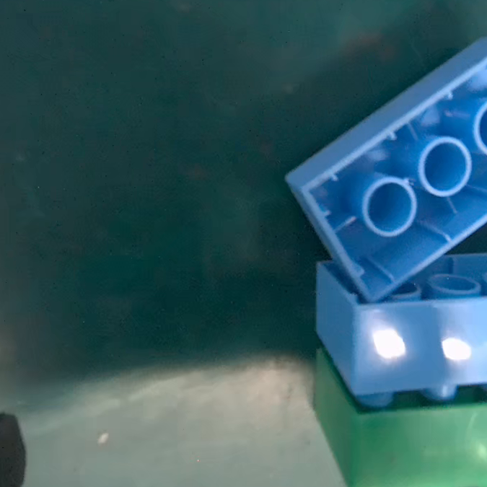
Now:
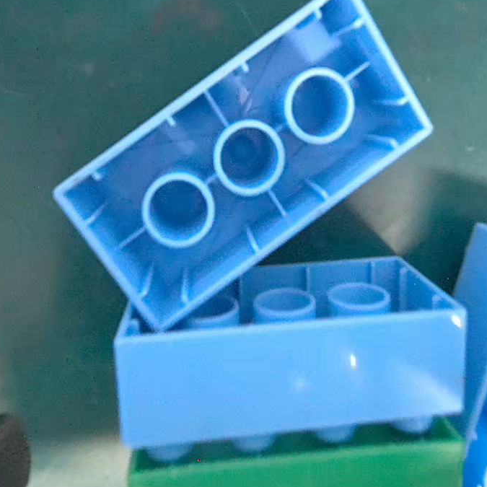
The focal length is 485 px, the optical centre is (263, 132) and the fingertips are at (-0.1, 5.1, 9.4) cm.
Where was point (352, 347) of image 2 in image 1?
out of view
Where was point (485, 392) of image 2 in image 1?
out of view
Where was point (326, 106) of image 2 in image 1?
out of view
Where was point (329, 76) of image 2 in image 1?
out of view
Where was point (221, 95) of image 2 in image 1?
[425, 116]
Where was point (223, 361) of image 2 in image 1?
[428, 325]
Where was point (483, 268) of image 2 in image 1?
out of view
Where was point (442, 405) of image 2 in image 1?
out of view
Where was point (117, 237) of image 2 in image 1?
[335, 227]
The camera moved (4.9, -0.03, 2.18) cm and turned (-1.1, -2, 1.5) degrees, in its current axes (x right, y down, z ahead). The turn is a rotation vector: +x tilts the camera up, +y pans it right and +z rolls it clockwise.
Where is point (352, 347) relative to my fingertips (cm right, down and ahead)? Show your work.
In image 1: out of view, so can't triangulate
Depth by eye ≈ 8.6 cm
Right of the camera ≈ 1.6 cm
Down from the camera ≈ 3.5 cm
From the fingertips = (right, down, depth) - fingertips = (1.6, 3.5, 8.6) - (-0.1, 5.1, 9.4) = (1.7, -1.6, -0.8) cm
Between the fingers? maybe
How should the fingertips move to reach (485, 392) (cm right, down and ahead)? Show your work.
In image 1: out of view, so can't triangulate
Depth by eye ≈ 10.2 cm
Right of the camera ≈ 4.7 cm
Down from the camera ≈ 5.1 cm
From the fingertips = (right, down, depth) - fingertips = (4.7, 5.1, 10.2) - (-0.1, 5.1, 9.4) = (4.8, 0.0, 0.8) cm
Between the fingers? maybe
